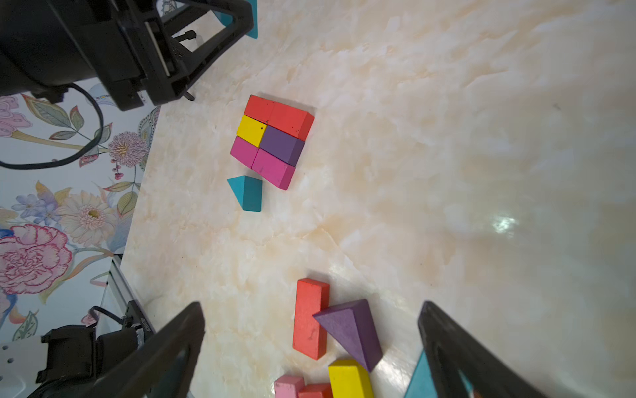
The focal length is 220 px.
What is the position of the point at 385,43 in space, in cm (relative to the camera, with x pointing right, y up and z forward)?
(7.6, 13.8, 22.5)

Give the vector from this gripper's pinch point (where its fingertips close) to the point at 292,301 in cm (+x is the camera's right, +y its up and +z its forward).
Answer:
(-2.1, -6.1, 14.6)

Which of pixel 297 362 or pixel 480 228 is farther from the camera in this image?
pixel 297 362

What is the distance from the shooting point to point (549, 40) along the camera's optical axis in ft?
0.498

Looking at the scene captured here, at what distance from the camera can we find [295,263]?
24.7 centimetres

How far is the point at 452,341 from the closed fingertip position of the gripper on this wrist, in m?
0.051

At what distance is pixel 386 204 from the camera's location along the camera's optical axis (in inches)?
7.82

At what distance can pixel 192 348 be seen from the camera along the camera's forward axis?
8.6 centimetres

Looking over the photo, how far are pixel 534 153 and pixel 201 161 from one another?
43.8 centimetres

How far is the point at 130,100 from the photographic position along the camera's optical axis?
0.132 meters

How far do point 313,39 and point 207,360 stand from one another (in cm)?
42.7

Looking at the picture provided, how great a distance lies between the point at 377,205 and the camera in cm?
20.4

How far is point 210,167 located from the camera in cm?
38.6

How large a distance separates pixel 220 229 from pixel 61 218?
50.7 cm

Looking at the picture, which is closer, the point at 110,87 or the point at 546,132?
the point at 110,87

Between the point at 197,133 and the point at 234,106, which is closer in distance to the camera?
the point at 234,106

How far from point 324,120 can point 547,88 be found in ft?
0.589

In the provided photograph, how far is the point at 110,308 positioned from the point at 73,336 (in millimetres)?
256

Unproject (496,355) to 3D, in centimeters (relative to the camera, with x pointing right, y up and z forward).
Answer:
(12.0, -9.8, 14.3)

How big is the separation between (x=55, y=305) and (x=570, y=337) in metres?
0.921

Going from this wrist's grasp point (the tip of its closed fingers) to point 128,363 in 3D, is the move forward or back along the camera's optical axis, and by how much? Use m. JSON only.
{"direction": "back", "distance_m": 0.036}

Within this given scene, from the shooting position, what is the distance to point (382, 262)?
0.634ft

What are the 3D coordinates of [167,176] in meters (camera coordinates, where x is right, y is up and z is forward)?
(-0.314, 0.029, 0.488)

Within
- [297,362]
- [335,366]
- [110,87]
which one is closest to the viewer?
[110,87]

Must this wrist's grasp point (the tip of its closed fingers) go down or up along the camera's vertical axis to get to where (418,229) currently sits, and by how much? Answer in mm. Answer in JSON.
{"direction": "up", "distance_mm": 22}

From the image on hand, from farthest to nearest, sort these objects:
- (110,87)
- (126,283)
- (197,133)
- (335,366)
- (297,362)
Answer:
(126,283) → (197,133) → (297,362) → (335,366) → (110,87)

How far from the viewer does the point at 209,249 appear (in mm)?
350
